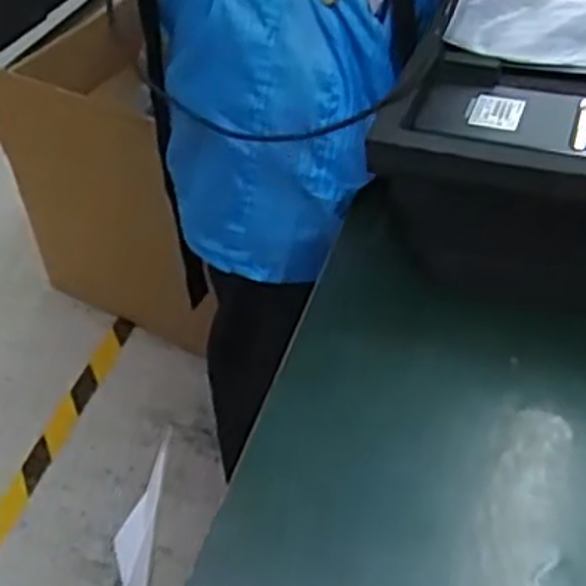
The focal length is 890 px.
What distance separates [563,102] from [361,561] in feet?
1.158

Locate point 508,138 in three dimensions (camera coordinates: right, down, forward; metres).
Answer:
(0.152, -0.109, 0.610)

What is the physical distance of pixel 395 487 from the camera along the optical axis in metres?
0.552

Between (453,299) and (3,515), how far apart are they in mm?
1015

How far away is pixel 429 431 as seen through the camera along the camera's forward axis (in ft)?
1.902

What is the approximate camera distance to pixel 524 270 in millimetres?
625

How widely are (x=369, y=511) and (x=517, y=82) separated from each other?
344 millimetres

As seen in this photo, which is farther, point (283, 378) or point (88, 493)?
point (88, 493)

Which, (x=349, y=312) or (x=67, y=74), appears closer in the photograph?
(x=349, y=312)

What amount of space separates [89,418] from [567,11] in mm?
1116

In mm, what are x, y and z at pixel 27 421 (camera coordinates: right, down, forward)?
(-443, 212, 1552)

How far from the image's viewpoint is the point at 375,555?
0.525 meters

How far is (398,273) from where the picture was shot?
0.654 m

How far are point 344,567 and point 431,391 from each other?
0.139m

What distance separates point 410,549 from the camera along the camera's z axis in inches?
20.62

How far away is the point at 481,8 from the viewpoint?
717 mm

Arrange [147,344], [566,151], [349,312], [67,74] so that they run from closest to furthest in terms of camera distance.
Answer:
[566,151] → [349,312] → [67,74] → [147,344]

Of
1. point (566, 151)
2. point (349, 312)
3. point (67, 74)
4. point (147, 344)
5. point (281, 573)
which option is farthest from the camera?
point (147, 344)

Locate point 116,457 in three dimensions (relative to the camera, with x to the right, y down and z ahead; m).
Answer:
(-0.281, 0.263, 1.476)

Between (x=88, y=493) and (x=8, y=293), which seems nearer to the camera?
(x=88, y=493)

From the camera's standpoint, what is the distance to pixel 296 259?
77.9 centimetres

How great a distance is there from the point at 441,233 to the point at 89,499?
0.970m

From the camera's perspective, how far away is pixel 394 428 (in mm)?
584
